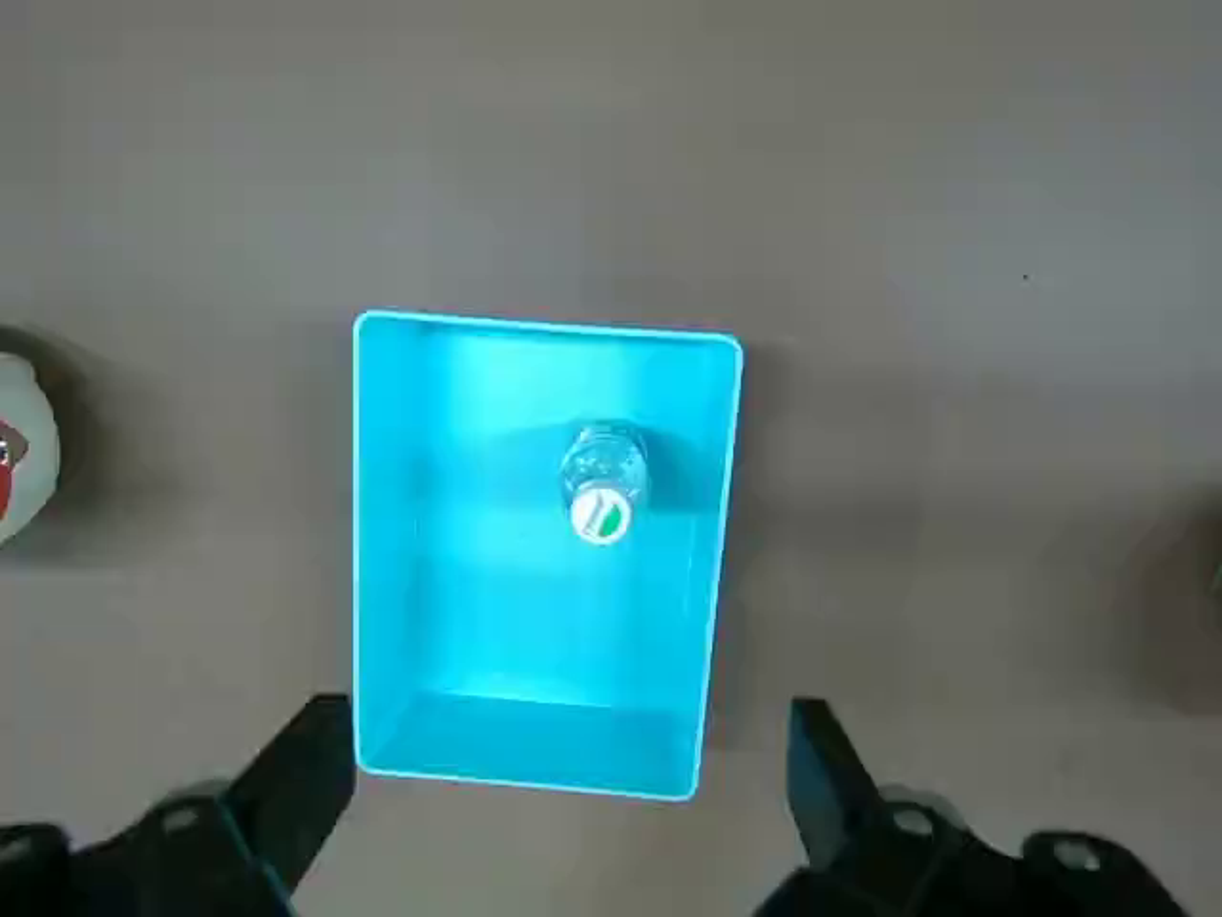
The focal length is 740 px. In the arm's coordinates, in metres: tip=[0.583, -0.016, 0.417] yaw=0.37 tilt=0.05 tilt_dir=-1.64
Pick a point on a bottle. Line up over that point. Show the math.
Bottle: at (608, 484)
Where the gripper would land: (618, 472)
Offset right in the image ≈ -0.006 m
Offset up in the image ≈ -0.003 m
Image right, in the arm's axes = (cos(yaw), sin(yaw)) = (cos(0.37), sin(0.37)) = (0.932, 0.362)
Image up, in the arm's axes = (-sin(yaw), cos(yaw)) = (-0.362, 0.932)
Move = offset right · image right + offset up · image up = -0.006 · (0.932, 0.362) + (-0.003) · (-0.362, 0.932) = (-0.005, -0.005) m
Goal = tip + move = (0.583, -0.016) + (-0.005, -0.005) = (0.578, -0.021) m
Length of the move = √((-0.005)² + (-0.005)²) = 0.007 m
Lined up already (within 0.02 m)? 0.007 < 0.02, so yes
